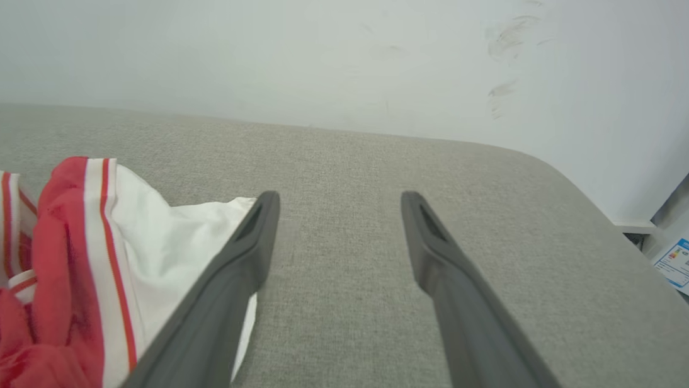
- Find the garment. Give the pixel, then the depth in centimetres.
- (62, 274), 15 cm
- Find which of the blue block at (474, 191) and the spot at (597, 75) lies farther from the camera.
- The camera can't see the blue block from here.
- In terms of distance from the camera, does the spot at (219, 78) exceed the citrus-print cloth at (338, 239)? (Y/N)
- I can't spot any citrus-print cloth.
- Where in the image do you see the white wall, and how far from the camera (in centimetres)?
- (313, 34), 50 cm
